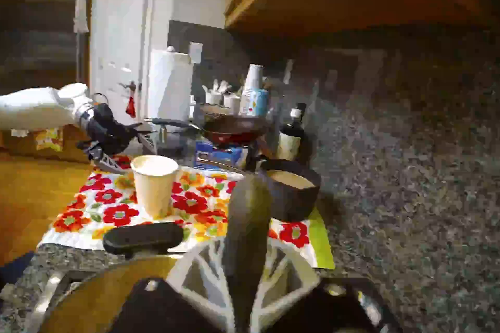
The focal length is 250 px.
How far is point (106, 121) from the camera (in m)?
0.526
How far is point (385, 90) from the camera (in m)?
0.510
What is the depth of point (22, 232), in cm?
141.4
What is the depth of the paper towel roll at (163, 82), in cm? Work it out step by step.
Actual span ≈ 15.1 cm
Opposite edges: (148, 81), (190, 84)
Apparent span = √((190 - 148)² + (84 - 81)²) = 42 px
Distance from the camera = focal length · actual span / apparent span = 250 · 15.1 / 42 = 89.9 cm
